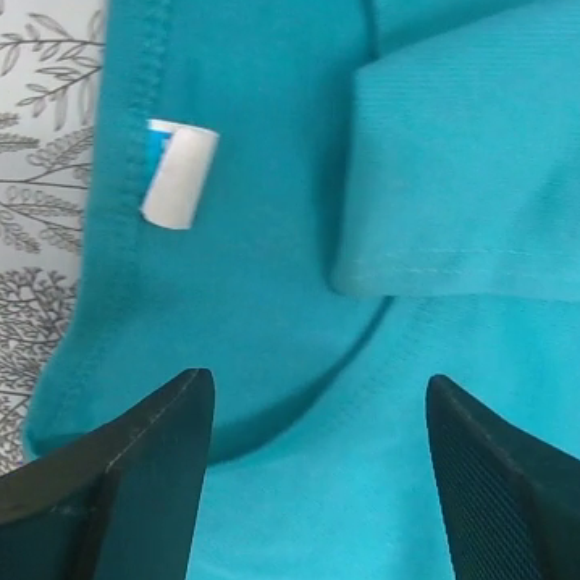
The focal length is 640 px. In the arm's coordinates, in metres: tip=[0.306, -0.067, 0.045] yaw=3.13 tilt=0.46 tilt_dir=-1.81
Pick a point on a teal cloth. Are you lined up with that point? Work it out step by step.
Teal cloth: at (532, 160)
Spot straight below the gripper: (303, 331)
Gap right in the image: about 0.050 m
Gap up in the image: about 0.051 m
Image right, in the arm's axes = (cos(yaw), sin(yaw)) = (cos(3.13), sin(3.13)) = (-1.000, 0.012)
Image up, in the arm's axes = (-sin(yaw), cos(yaw)) = (-0.012, -1.000)
Move = gap right * image right + gap up * image up = 0.050 * (-1.000, 0.012) + 0.051 * (-0.012, -1.000) = (-0.051, -0.050) m
Goal = tip + move = (0.306, -0.067) + (-0.051, -0.050) = (0.255, -0.117) m
Length of the move = sqrt((-0.051)^2 + (-0.050)^2) = 0.071 m
Lined up (within 0.02 m)? 0.071 >= 0.02, so no
